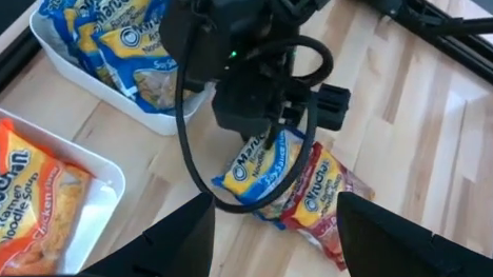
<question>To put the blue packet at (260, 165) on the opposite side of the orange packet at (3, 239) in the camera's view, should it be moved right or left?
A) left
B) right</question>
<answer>A)</answer>
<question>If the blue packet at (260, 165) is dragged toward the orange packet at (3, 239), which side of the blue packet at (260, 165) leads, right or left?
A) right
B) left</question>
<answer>B)</answer>
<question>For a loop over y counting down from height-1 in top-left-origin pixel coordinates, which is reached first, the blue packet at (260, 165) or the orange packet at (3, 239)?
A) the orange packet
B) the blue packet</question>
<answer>A)</answer>
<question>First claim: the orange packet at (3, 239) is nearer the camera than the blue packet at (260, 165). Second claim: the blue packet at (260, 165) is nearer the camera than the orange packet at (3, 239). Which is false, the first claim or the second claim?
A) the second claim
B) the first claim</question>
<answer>A)</answer>
